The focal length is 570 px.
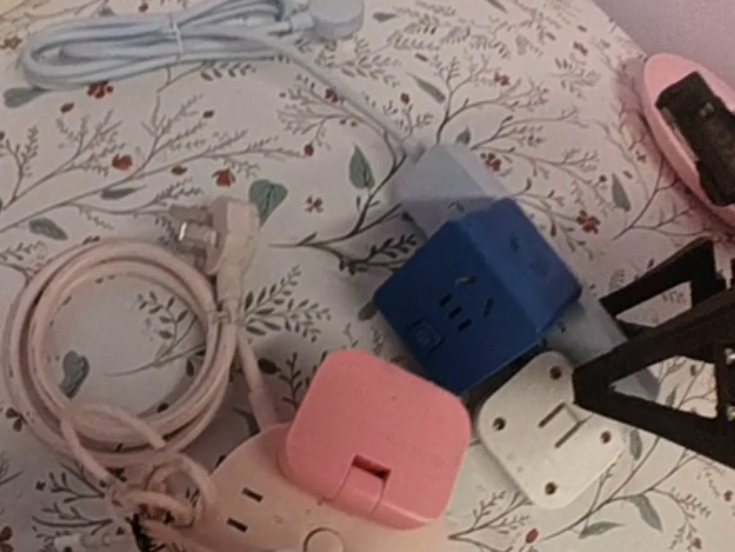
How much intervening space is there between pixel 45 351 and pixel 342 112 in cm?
21.5

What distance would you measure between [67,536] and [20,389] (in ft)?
0.22

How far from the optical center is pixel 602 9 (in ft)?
1.88

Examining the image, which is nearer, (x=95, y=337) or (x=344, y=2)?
(x=95, y=337)

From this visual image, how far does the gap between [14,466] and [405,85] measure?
316 millimetres

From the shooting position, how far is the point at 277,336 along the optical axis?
25.6 centimetres

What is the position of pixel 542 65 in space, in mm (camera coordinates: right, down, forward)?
(143, -170, 427)

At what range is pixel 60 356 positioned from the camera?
22.1 cm

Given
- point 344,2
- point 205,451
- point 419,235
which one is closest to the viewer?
point 205,451

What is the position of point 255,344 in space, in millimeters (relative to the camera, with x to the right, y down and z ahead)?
(-50, 31, 251)

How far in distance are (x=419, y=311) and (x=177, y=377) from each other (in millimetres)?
108

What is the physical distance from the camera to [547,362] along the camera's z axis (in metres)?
0.25

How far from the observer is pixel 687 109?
0.20 metres

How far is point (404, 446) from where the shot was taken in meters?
0.20

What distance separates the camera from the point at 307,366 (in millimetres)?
254

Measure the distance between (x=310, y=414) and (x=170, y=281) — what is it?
9.7 centimetres

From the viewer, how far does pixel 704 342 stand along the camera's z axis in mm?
173

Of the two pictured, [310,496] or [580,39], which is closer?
[310,496]

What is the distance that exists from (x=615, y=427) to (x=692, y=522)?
4.18 inches

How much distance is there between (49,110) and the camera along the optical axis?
27.9 centimetres

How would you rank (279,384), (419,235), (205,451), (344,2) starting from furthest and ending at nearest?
(344,2)
(419,235)
(279,384)
(205,451)

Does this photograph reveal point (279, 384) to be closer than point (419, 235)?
Yes

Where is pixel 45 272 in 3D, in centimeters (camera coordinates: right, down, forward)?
(-14.6, -0.3, 23.0)
